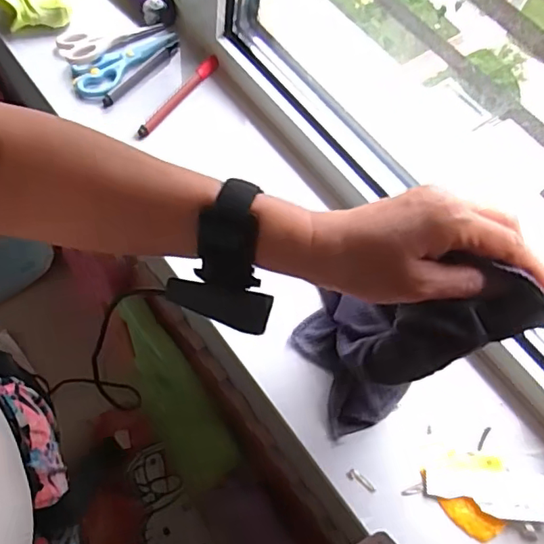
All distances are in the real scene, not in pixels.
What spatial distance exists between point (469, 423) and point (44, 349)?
3.832 ft

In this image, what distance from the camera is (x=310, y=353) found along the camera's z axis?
1.574ft

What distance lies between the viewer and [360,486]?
1.439ft

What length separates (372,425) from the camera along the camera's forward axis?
0.454 metres

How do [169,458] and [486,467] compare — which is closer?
[486,467]

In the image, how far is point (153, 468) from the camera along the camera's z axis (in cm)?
129.2

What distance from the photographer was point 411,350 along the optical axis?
1.230 feet

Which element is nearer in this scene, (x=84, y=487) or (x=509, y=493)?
(x=509, y=493)

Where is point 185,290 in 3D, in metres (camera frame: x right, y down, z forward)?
(-0.060, 0.013, 0.363)

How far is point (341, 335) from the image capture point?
1.473ft

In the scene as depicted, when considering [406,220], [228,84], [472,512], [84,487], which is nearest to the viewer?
[406,220]

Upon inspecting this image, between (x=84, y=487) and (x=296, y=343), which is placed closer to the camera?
(x=296, y=343)

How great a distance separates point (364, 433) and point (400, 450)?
3.2 cm

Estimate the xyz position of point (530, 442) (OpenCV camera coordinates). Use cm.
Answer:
(21.6, 14.5, 47.4)

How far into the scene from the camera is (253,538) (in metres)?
1.242

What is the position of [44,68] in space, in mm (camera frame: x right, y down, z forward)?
(-257, -229, 586)

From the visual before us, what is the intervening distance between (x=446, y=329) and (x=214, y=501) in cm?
108.4

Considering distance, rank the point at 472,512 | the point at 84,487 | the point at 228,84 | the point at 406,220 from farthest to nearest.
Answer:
the point at 84,487 > the point at 228,84 > the point at 472,512 > the point at 406,220

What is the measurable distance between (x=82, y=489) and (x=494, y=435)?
1096 mm

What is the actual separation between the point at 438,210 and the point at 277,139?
1.095 feet

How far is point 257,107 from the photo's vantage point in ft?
2.002

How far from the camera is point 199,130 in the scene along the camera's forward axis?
2.003 ft

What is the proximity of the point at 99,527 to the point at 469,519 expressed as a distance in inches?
41.78
